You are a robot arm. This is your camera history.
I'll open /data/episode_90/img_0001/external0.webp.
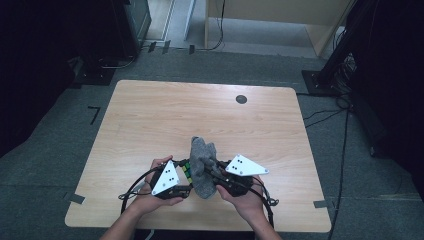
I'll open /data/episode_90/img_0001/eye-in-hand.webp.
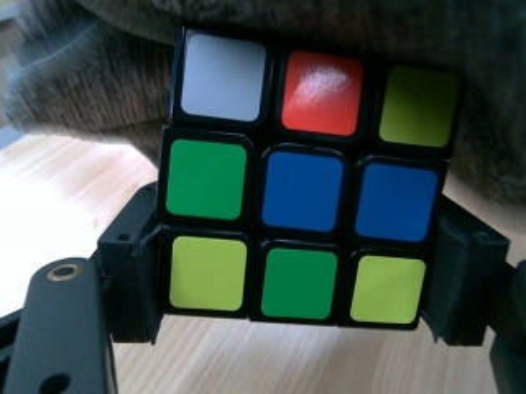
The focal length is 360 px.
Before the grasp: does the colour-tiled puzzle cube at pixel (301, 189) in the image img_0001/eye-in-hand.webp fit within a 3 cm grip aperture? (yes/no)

No

